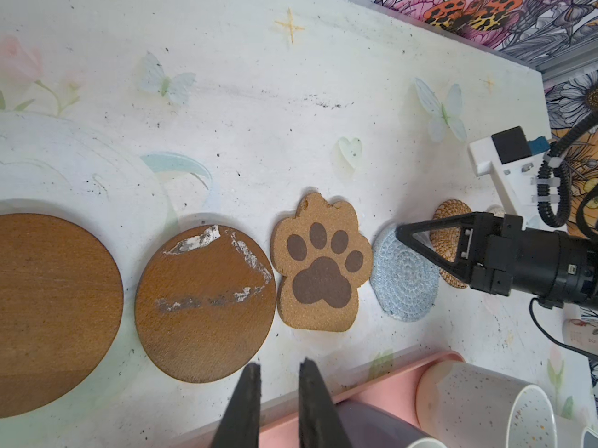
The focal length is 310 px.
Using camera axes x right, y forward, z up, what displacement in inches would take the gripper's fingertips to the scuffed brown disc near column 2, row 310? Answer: (-6.5, 3.5, -0.3)
